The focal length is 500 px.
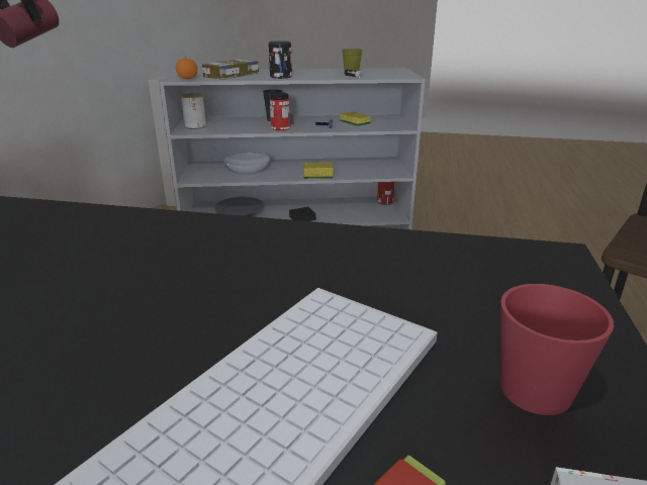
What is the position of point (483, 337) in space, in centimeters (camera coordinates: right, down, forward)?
(14.6, 8.7, 45.6)

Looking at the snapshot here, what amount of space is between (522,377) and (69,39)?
2.546 metres

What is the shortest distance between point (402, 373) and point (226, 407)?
13.8 centimetres

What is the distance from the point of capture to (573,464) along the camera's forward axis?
13.14 inches

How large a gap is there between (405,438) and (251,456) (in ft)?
0.360

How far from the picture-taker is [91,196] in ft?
8.495

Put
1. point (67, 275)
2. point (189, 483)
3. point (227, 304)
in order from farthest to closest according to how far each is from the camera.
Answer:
point (67, 275), point (227, 304), point (189, 483)

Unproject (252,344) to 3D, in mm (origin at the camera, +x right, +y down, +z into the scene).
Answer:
(-60, 85, 420)

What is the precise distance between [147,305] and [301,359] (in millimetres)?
189

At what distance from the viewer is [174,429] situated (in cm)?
33.8

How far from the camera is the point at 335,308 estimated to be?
470mm

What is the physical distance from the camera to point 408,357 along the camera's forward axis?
1.346 ft

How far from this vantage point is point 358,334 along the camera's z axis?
1.417 ft

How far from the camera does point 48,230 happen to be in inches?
25.91

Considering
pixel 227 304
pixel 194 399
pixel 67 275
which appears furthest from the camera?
pixel 67 275

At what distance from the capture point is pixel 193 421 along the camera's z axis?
346mm

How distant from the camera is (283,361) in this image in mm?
405

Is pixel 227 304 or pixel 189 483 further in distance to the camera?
pixel 227 304

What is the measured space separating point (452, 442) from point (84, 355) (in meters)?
0.311

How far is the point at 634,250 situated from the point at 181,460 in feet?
4.856

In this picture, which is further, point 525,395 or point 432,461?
point 525,395

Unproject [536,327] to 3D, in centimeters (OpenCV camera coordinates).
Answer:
(17.2, 6.9, 40.4)

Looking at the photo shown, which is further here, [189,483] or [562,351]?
[562,351]
